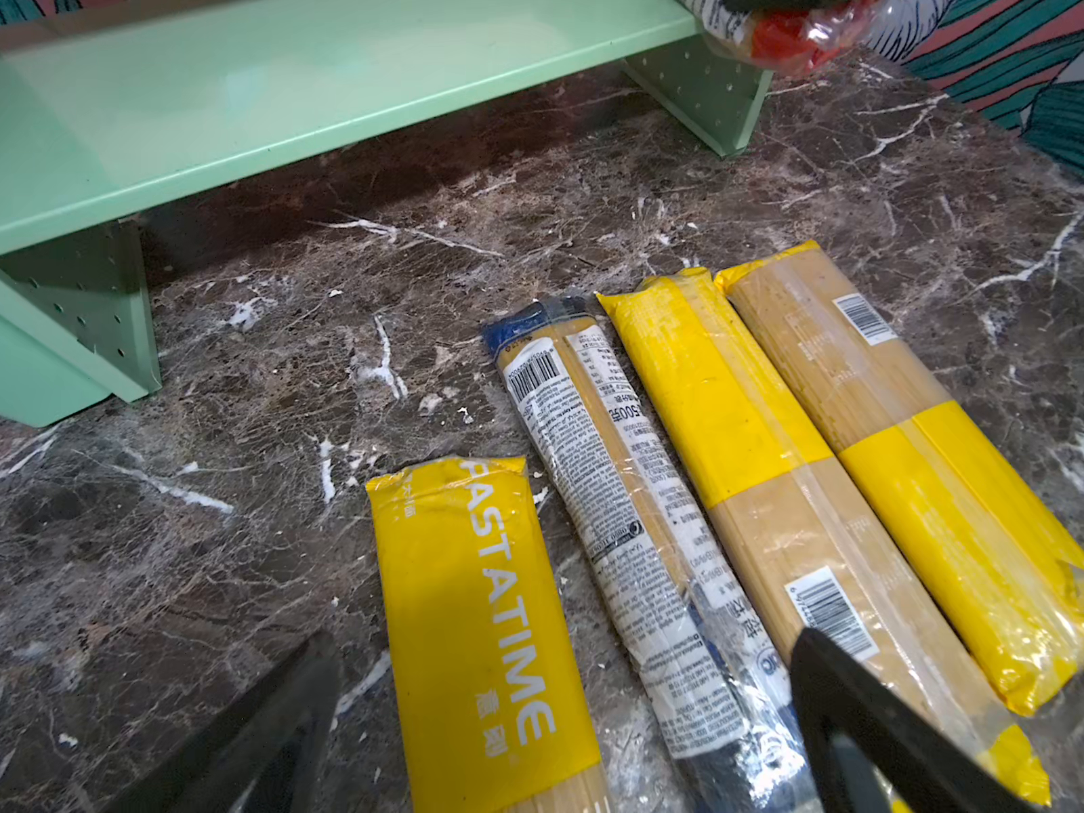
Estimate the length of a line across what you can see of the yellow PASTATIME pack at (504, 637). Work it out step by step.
Real size ~ 8.3 cm
Endpoints: (390, 654), (567, 628)
Size in the image = sqrt((567 - 390)**2 + (654 - 628)**2) = 179 px
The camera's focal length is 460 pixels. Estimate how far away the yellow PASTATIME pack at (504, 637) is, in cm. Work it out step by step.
Distance from the camera = focal length * real size / size in the image = 460 * 8.3 / 179 = 21.3 cm
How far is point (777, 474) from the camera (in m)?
0.25
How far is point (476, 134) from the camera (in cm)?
44.3
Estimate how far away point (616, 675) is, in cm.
22.8
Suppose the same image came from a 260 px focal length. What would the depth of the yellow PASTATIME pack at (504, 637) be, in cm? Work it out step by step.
Distance from the camera = focal length * real size / size in the image = 260 * 8.3 / 179 = 12.1 cm
